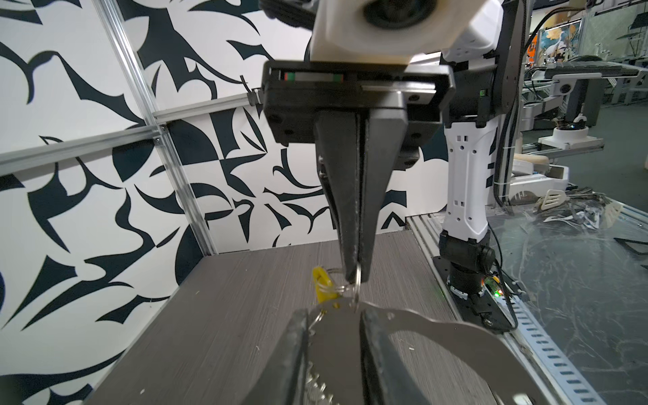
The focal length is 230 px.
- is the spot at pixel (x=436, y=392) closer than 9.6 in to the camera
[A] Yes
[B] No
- [B]
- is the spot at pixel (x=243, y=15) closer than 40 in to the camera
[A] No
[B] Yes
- [B]
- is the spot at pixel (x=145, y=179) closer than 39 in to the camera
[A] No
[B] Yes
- [B]
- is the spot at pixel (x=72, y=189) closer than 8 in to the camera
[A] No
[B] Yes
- [A]
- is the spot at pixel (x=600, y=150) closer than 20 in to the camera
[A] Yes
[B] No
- [B]
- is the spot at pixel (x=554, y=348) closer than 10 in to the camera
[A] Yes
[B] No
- [B]
